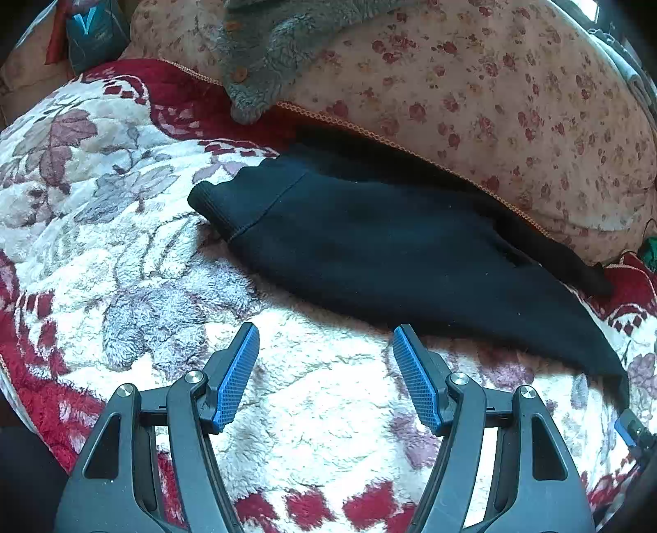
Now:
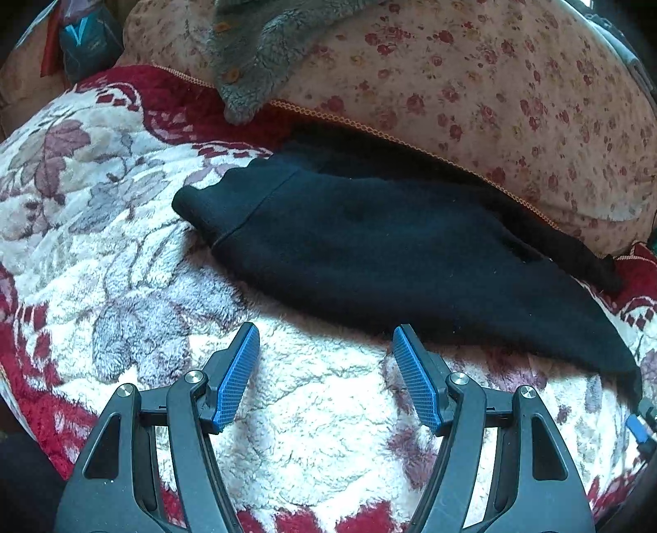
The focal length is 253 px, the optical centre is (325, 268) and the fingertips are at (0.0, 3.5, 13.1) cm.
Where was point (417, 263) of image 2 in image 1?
[416, 263]
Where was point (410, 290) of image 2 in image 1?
[409, 292]
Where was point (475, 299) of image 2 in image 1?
[470, 300]
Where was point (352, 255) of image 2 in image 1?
[357, 256]
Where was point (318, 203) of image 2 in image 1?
[326, 204]
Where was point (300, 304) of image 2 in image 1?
[310, 297]
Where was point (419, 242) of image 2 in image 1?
[417, 246]
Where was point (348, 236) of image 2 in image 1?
[353, 238]
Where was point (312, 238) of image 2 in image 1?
[319, 239]
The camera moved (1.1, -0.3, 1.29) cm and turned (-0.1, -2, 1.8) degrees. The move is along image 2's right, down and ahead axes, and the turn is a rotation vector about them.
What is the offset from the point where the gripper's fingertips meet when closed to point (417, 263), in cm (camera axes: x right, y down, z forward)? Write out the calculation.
Match in image 1: (416, 263)
Lens distortion: small
Without the rotation = (416, 263) rotated by (0.1, 2, -1.8) degrees = (426, 259)
Disparity in x = 426 - 417 = 9 px, too small to triangulate
Depth ≈ 15.1 cm
Right of the camera ≈ 5.8 cm
Down from the camera ≈ -0.3 cm
Offset = (right, down, depth) - fingertips = (5.8, -0.3, 15.1) - (0.0, 3.5, 13.1) = (5.8, -3.8, 2.0) cm
Between the fingers? no
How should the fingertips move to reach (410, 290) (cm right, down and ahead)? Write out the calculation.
Match in image 1: (409, 292)
Lens distortion: too large to triangulate
Depth ≈ 13.7 cm
Right of the camera ≈ 4.8 cm
Down from the camera ≈ 1.2 cm
Offset = (right, down, depth) - fingertips = (4.8, 1.2, 13.7) - (0.0, 3.5, 13.1) = (4.8, -2.3, 0.6) cm
Between the fingers? no
